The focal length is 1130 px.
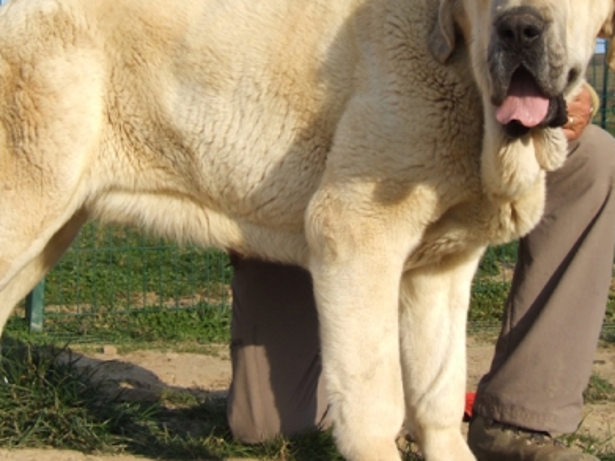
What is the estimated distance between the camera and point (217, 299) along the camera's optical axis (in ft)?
22.5

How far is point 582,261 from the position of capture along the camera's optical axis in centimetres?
370

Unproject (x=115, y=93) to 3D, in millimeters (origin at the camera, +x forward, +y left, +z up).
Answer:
(3703, 635, 453)

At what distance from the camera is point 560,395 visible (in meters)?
3.66

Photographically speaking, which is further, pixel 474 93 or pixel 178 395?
pixel 178 395

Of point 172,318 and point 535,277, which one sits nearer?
point 535,277

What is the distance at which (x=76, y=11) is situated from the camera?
12.2ft

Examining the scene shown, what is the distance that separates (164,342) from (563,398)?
282 centimetres

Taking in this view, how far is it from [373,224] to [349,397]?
48cm

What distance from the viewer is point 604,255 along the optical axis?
3.72 metres

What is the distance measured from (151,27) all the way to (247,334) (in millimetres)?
1321

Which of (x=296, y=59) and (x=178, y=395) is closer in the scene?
(x=296, y=59)

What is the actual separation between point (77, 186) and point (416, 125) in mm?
1185

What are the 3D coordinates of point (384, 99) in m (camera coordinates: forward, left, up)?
(3.30, -0.22, 0.38)

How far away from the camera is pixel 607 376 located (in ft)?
17.4

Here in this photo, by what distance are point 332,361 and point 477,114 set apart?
0.82 meters

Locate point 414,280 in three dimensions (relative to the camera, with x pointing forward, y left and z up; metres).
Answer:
(3.56, -0.33, -0.16)

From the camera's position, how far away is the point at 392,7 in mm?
3443

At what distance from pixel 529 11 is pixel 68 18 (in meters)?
1.60

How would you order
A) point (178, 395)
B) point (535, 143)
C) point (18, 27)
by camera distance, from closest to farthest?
point (535, 143), point (18, 27), point (178, 395)

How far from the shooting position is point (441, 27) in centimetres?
324

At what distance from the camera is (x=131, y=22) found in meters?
3.70

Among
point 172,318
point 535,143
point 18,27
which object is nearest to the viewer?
point 535,143
